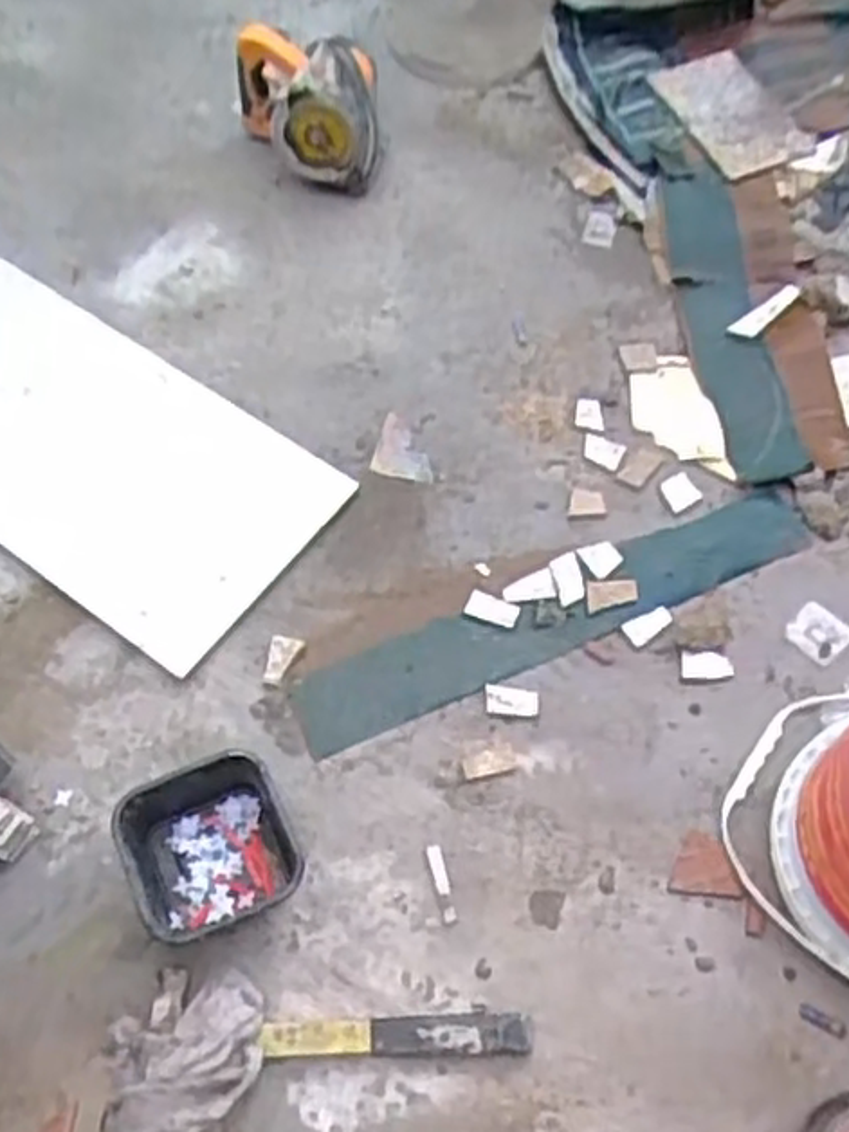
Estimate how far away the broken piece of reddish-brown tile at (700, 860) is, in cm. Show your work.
Edge pixels: (667, 889), (742, 889)
True span across the line of sight ≈ 7.6 cm
Apparent span = 742 - 667 = 75 px
Focal length ≈ 1150 px
Depth = focal length × true span / apparent span = 1150 × 7.6 / 75 = 116.5 cm
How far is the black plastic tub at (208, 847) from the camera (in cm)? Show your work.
Edge pixels: (128, 880), (283, 812)
True span across the line of sight ≈ 17.1 cm
Apparent span = √((283 - 128)² + (880 - 812)²) = 169 px
Depth = focal length × true span / apparent span = 1150 × 17.1 / 169 = 116.4 cm
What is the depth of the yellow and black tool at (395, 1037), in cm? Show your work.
Edge pixels: (260, 1041), (531, 1031)
True span across the line of sight ≈ 25.9 cm
Apparent span = √((531 - 260)² + (1041 - 1031)²) = 271 px
Depth = focal length × true span / apparent span = 1150 × 25.9 / 271 = 109.9 cm
